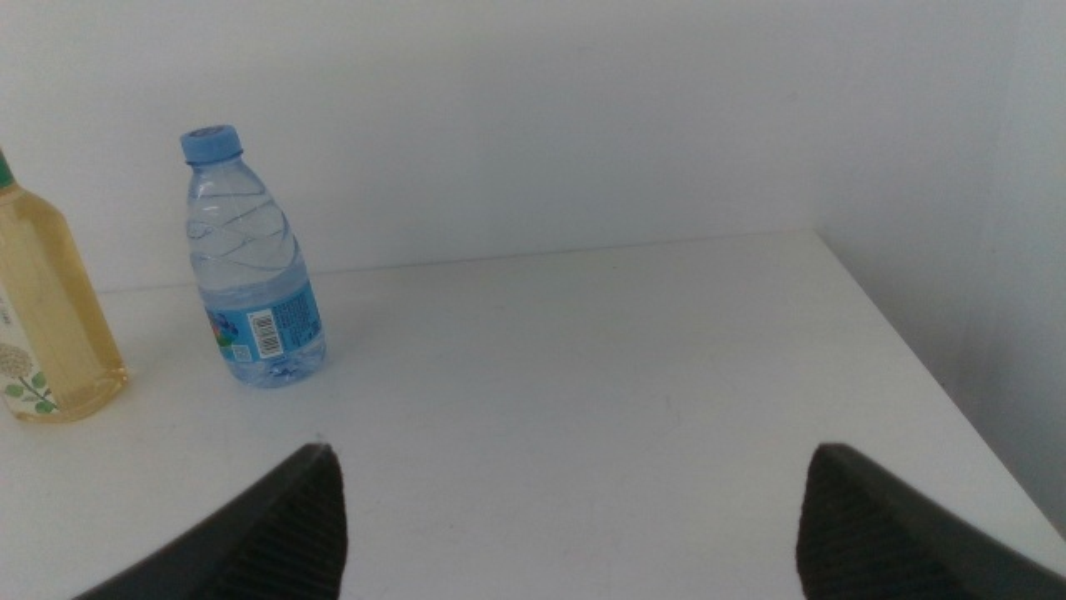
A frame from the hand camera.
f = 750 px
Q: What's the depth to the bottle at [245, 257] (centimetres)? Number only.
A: 45.9
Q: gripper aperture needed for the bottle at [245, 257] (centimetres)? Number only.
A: 6.2
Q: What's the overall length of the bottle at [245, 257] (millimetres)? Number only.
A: 168
